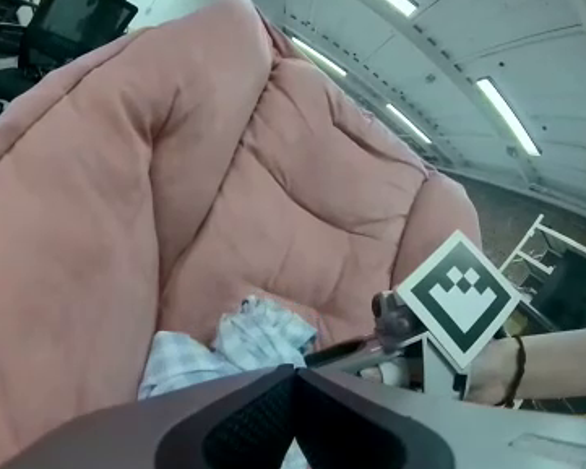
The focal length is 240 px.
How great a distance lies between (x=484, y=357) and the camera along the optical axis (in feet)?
0.455

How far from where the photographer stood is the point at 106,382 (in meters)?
0.097

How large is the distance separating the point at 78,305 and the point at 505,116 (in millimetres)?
3599

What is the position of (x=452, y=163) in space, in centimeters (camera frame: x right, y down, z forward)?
(346.7, -160.6, 476.4)

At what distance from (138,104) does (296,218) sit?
0.262m

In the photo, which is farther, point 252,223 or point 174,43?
point 252,223

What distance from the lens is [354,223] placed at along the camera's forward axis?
0.431 metres

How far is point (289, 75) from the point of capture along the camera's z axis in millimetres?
354

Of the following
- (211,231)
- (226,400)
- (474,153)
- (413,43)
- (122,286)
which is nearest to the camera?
(226,400)

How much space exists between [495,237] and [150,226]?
15.696ft

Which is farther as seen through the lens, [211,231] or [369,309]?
[369,309]

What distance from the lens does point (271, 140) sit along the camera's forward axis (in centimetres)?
34.8

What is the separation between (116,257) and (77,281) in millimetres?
33

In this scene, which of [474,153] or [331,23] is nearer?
[331,23]

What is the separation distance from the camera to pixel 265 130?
0.346m

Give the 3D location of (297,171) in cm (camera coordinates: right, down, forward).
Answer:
(0.7, -9.7, 37.0)

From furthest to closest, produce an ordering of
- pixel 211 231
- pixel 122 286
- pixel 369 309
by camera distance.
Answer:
pixel 369 309 → pixel 211 231 → pixel 122 286

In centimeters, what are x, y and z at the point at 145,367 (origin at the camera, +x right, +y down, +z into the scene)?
(-10.7, 9.5, 14.7)

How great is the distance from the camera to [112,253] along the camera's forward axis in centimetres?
12.8

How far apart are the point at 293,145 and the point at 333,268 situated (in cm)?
20.6

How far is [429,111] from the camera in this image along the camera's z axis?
413.3 centimetres

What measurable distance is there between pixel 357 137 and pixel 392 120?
5.355 m

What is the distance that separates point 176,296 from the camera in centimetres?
26.0
